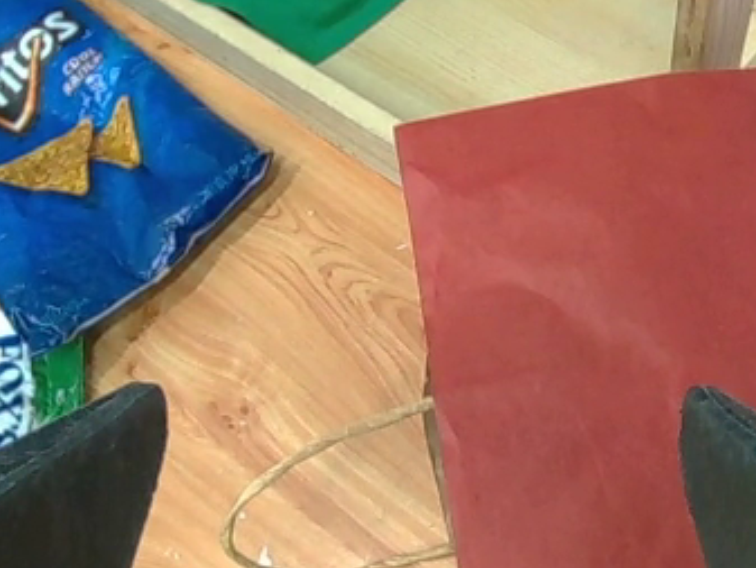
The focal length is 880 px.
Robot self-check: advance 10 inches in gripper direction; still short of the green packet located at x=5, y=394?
No.
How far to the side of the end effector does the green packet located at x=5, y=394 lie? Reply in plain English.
The arm's lateral step to align the jaws with the green packet located at x=5, y=394 is 9.7 inches to the left.
